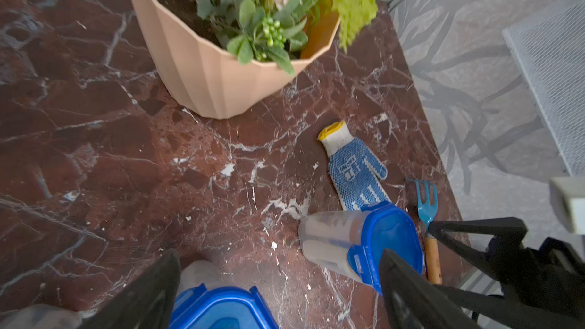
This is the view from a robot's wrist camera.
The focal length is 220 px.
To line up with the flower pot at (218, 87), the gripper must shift left.
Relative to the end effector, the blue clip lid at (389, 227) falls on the right.
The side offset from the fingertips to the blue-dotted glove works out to 15.8 cm to the right.
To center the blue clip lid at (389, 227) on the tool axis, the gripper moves 12.1 cm to the right and 9.6 cm down.
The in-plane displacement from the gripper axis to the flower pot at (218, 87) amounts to 5.5 cm to the left and 3.8 cm up.
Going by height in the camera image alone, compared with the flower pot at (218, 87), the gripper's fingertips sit lower.
